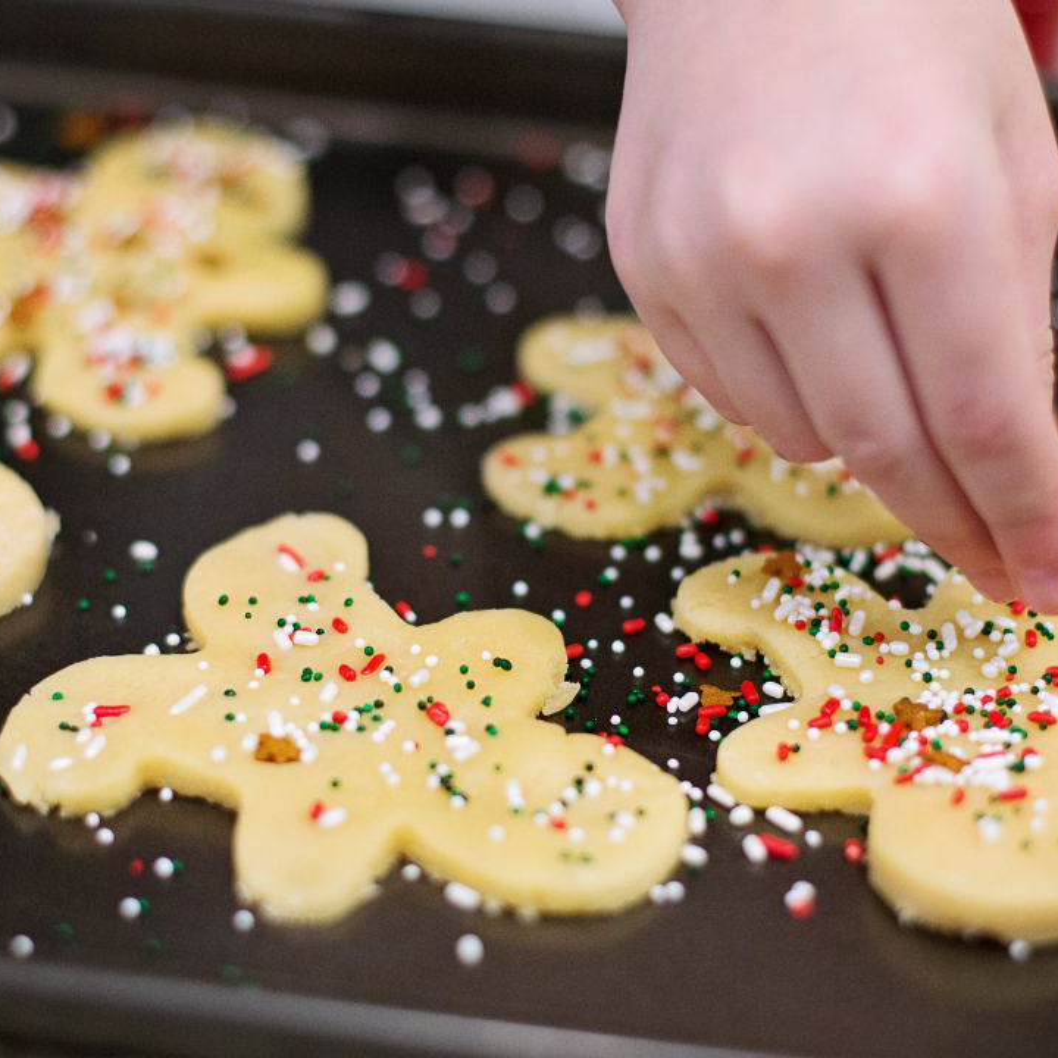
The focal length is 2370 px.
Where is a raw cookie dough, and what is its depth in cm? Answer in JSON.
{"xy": [356, 741], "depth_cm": 31.9}
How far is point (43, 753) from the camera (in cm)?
31.6
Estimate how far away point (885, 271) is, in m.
0.277
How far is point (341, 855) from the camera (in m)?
0.303
